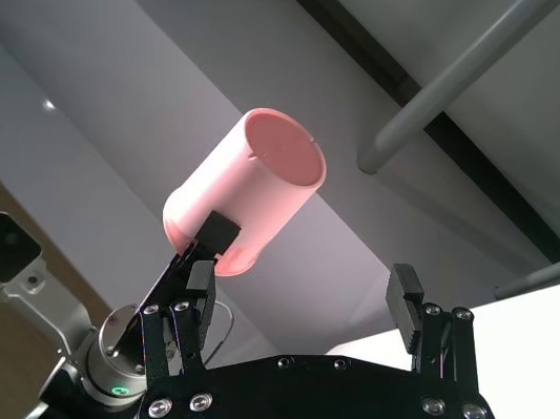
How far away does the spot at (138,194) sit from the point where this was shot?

107.6 centimetres.

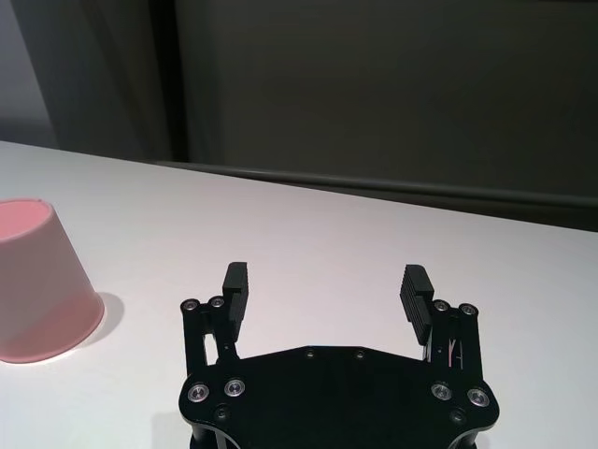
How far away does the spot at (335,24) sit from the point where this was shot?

74.8 centimetres.

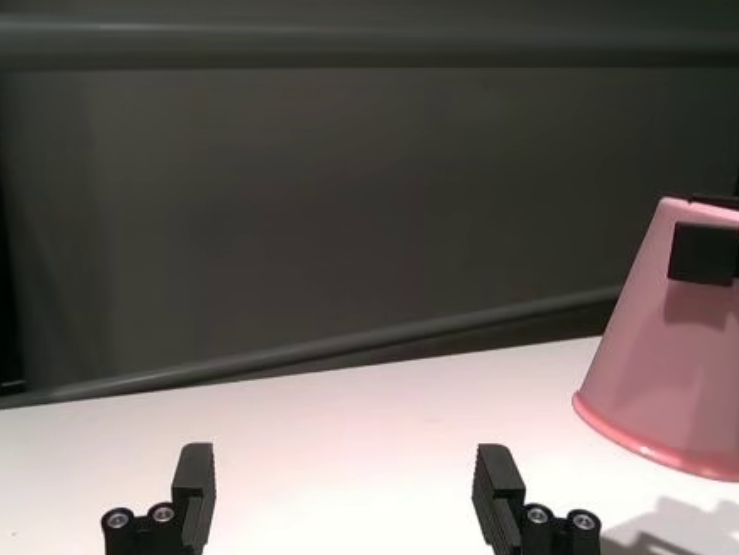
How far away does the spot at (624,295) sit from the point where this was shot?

25.4 centimetres.

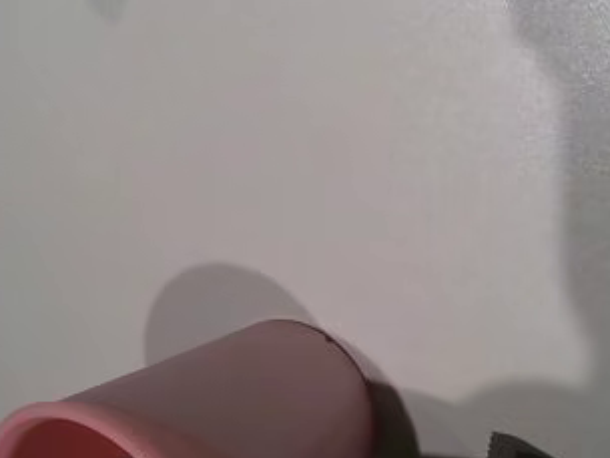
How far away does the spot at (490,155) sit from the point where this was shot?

18.0 centimetres.

